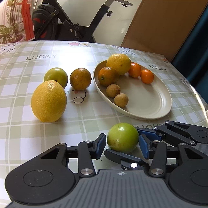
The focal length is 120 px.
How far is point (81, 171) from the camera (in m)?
0.062
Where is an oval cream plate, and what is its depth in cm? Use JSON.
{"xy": [149, 102], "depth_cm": 27.0}
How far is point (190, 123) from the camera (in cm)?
28.5
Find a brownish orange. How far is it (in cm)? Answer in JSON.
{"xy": [80, 78], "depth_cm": 19.7}
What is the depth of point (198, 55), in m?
0.500
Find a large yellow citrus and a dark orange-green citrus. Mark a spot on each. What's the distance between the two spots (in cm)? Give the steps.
Large yellow citrus: pixel (118, 64), depth ≈ 24.9 cm
Dark orange-green citrus: pixel (108, 76), depth ≈ 22.2 cm
Gap in the image plane ≈ 4.0 cm
Depth gap = 24.9 − 22.2 = 2.7 cm
Straight-line distance = √(gap in the image plane² + depth gap²) = √(4.0² + 2.7²) = 4.8 cm
